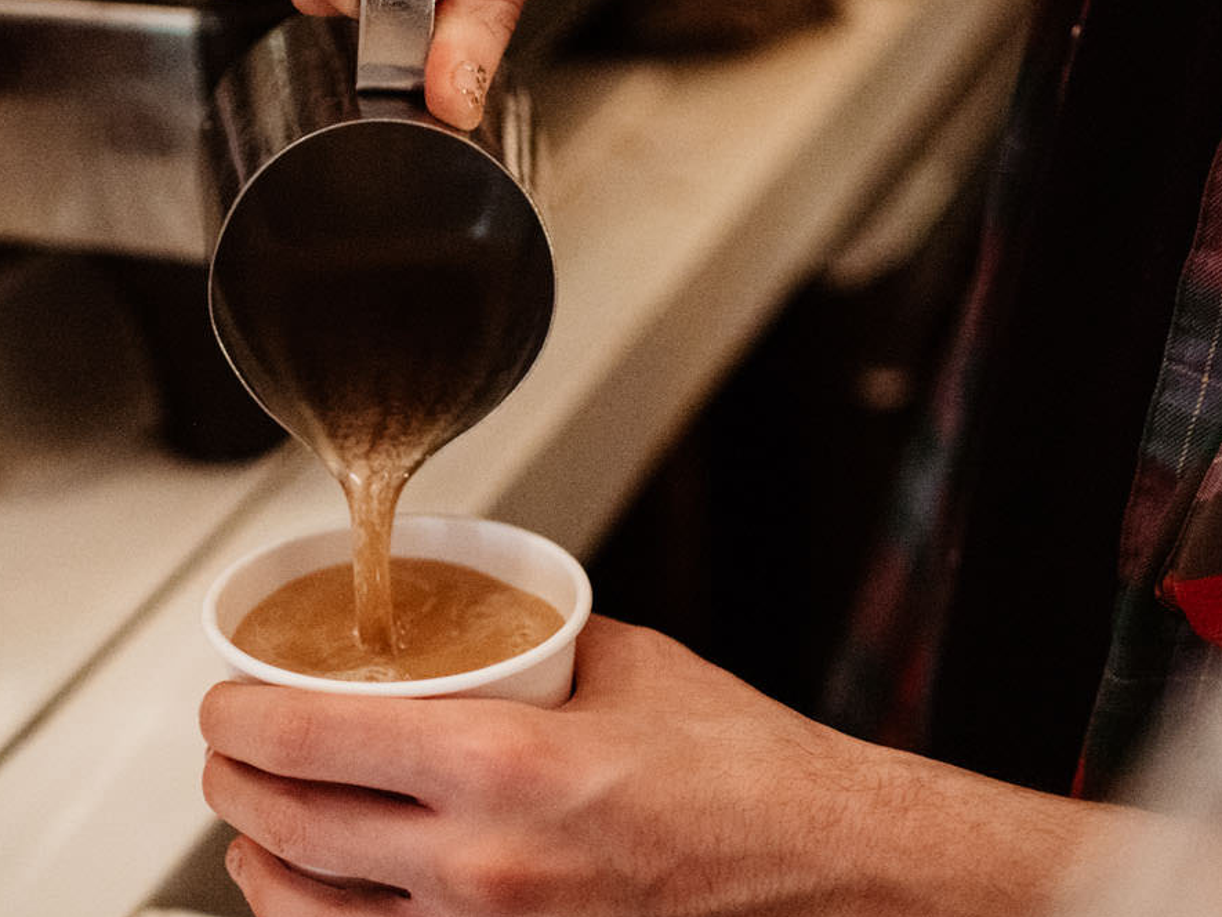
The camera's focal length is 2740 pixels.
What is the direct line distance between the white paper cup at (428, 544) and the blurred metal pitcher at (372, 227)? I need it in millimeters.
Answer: Roughly 77 mm in a straight line.
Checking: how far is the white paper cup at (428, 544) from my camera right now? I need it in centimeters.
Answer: About 65.9 cm from the camera.
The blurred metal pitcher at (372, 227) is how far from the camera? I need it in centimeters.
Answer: Its depth is about 65.8 cm.
